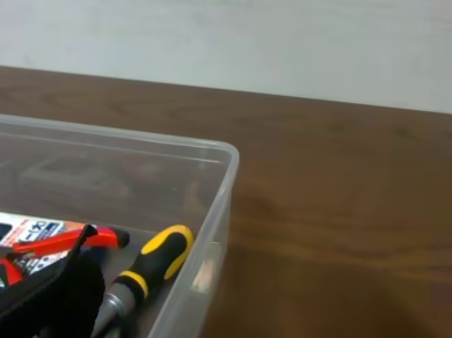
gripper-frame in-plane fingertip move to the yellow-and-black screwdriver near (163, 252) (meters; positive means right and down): -0.087, 0.120
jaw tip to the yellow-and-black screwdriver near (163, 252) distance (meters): 0.210
